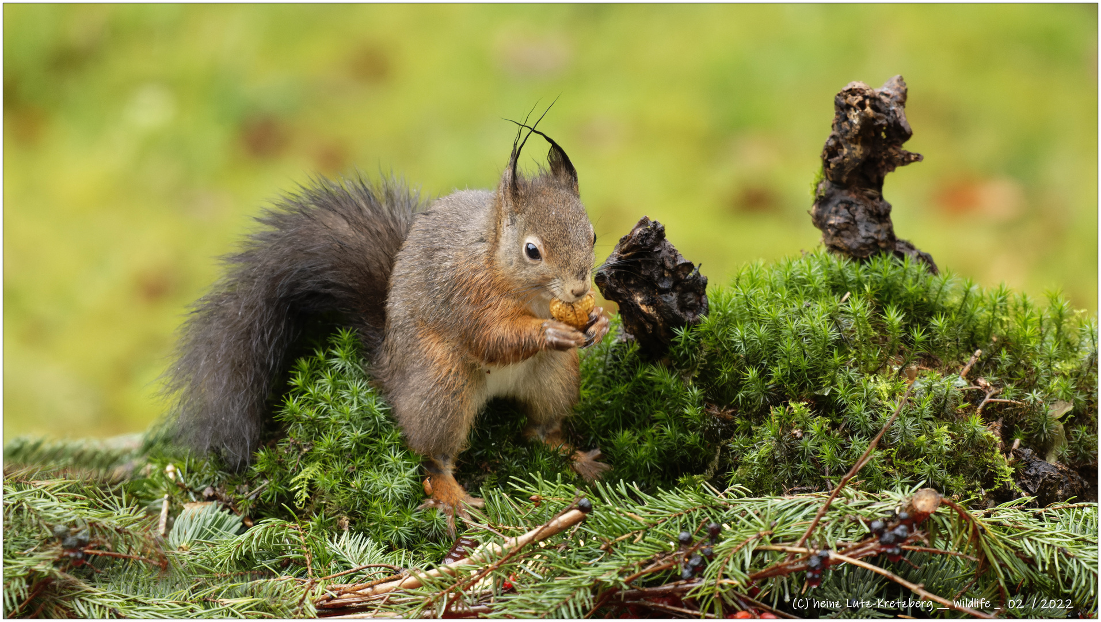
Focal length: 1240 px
Prompt: More than 40 in between the camera and the squirrel located at (x=403, y=311)? Reply YES or NO.
Response: NO

Prompt: is the camera less than 50 in away from the piece of bark located at (x=863, y=173)
Reply YES or NO.
Response: YES

Prompt: What is the depth value of the spot at pixel (x=262, y=295), in inches?
Response: 26.4

Prompt: How far into the scene is the spot at pixel (x=638, y=314), counting from the camera, in inches?
Response: 25.6

Prompt: The spot at pixel (x=448, y=469): less than 40 in from camera? Reply YES or NO.
Response: YES

Prompt: Distance of the spot at pixel (x=713, y=395) from the lens, in inches?
Response: 25.3

Prompt: The squirrel located at (x=403, y=311) is how far from the piece of bark located at (x=863, y=173), in inches?
Response: 10.7

